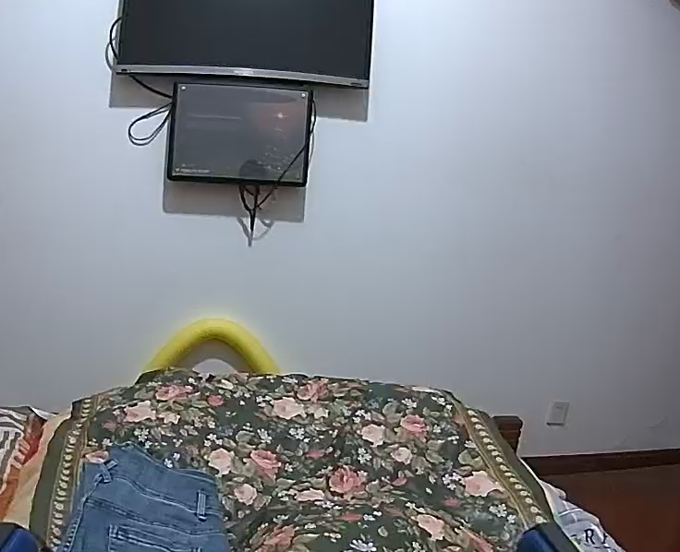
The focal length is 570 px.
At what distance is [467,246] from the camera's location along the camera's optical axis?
6.122 feet

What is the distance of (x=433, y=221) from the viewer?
1827 millimetres

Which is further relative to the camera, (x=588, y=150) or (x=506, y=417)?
(x=588, y=150)

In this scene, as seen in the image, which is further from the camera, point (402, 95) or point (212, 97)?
point (402, 95)

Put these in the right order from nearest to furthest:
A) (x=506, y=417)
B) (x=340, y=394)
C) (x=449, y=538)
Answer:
(x=449, y=538) < (x=340, y=394) < (x=506, y=417)

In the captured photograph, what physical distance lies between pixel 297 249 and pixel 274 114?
42.2 cm

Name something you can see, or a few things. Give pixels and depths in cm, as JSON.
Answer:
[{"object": "floral bed", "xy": [330, 455], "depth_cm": 87.9}]

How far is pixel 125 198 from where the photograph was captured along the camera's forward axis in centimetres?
161.1

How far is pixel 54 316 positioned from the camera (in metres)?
1.607

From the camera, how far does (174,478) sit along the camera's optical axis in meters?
0.747

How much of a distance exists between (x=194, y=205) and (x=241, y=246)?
7.46 inches

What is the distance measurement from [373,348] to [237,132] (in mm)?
809

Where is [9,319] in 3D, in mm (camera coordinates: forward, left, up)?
(1573, 1035, -109)

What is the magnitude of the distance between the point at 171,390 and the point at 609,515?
1679mm

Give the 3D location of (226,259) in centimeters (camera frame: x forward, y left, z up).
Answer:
(170.4, 34.1, 5.2)

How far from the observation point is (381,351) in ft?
6.095

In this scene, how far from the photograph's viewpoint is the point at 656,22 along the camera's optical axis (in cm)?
191.3

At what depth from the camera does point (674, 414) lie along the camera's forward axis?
2219 mm
